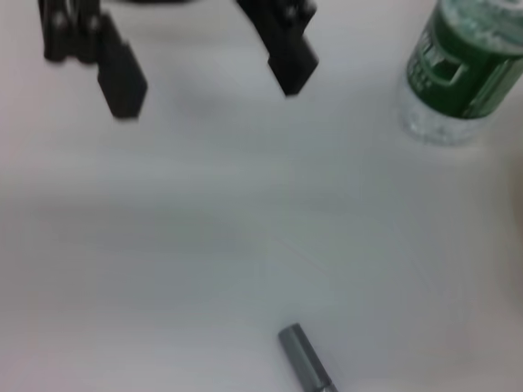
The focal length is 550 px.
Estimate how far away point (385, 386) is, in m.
0.270
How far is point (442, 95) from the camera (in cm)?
30.6
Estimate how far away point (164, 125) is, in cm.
32.3
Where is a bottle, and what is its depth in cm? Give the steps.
Position in the image: (472, 64)
Endpoints: (428, 22), (511, 86)
Size in pixels = √((511 - 428)² + (86 - 22)²) = 105 px
Actual size ≈ 5.6 cm
Depth = focal length × actual size / size in pixels = 550 × 5.6 / 105 = 29.3 cm
